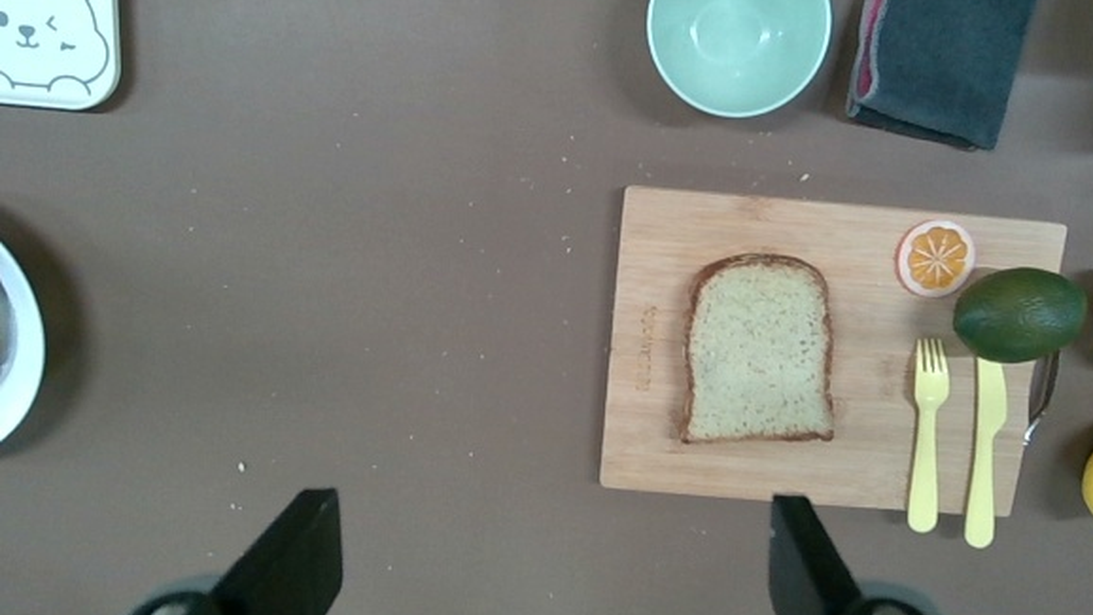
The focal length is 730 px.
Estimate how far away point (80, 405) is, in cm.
58.5
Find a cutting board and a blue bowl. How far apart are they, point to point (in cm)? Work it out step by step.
Cutting board: at (674, 231), depth ~ 54.2 cm
Blue bowl: at (738, 10), depth ~ 51.4 cm
Difference across the image ~ 16.1 cm
Depth difference = 54.2 - 51.4 = 2.8 cm
Distance = sqrt(difference across the image**2 + depth difference**2) = sqrt(16.1**2 + 2.8**2) = 16.3 cm
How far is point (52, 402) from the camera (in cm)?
58.5
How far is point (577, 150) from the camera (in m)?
0.544
